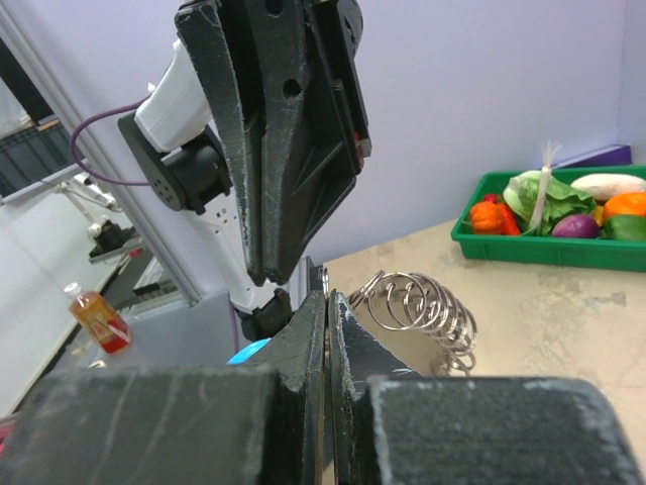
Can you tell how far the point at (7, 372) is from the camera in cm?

around 224.8 centimetres

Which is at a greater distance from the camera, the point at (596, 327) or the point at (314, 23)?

the point at (596, 327)

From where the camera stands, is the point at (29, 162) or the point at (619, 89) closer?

the point at (619, 89)

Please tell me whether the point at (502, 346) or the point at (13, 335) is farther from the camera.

the point at (13, 335)

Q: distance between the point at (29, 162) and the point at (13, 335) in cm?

around 121.0 centimetres

